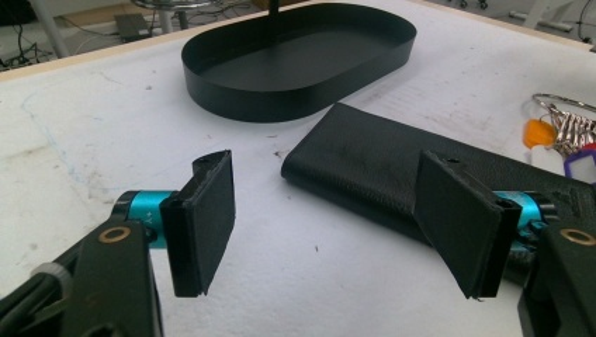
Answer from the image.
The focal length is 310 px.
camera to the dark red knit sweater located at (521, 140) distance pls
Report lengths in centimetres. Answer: There isn't a dark red knit sweater in this view.
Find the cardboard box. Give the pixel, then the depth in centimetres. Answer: I can't answer that: there isn't a cardboard box in the photo.
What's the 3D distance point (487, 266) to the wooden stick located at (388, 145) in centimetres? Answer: This image doesn't seem to have a wooden stick in it.
